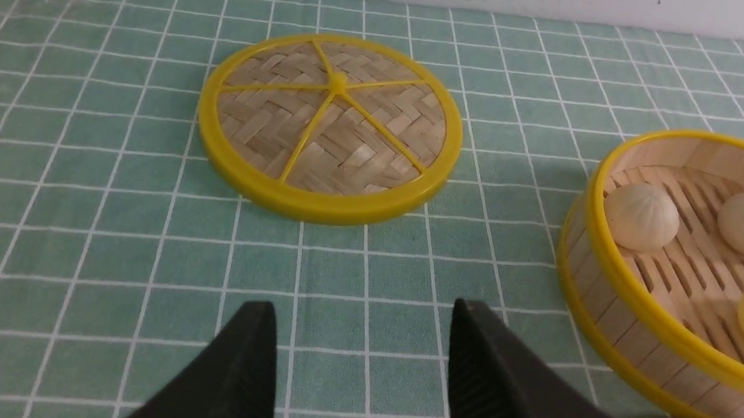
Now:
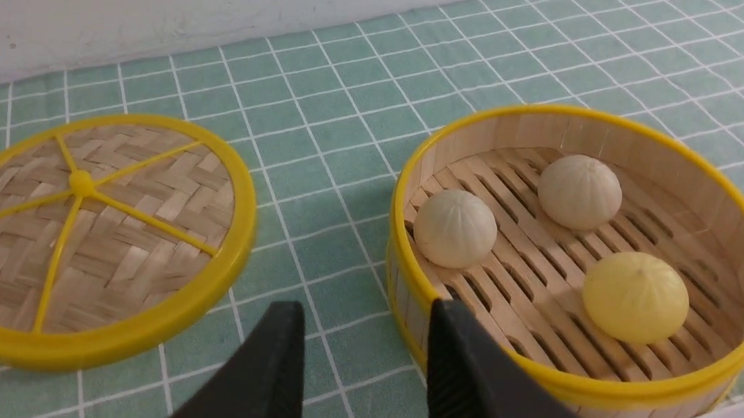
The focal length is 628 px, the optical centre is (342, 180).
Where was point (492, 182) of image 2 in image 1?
[677, 193]
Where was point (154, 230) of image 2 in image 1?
[382, 137]
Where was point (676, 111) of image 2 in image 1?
out of view
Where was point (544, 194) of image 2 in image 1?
[725, 216]
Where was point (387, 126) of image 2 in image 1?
[584, 119]
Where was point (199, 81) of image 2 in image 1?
[427, 32]
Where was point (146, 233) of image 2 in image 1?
[376, 137]
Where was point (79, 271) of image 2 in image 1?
[322, 148]
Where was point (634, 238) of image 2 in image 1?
out of view
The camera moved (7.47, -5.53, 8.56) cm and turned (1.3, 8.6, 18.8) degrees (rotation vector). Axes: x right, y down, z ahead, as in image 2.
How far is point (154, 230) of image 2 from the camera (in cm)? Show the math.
In image 1: (382, 137)
Lens distortion: small
With the camera's turn undone = (382, 137) rotated by (-1.3, -8.6, -18.8) degrees = (276, 156)
Parallax in x = 276 - 154 = 122 px
Pixels from centre = 276 - 342 = -66 px
Depth = (focal length · move right - pixels from centre · move ahead) / parallax = (628 · 7.47 - (-66) · 8.56) / 122 = (4691.16 - (-564.96)) / 122 = 5256.12 / 122 = 43.1 cm
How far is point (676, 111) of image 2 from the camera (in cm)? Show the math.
In image 1: out of view, so can't triangulate
Depth ≈ 58.2 cm
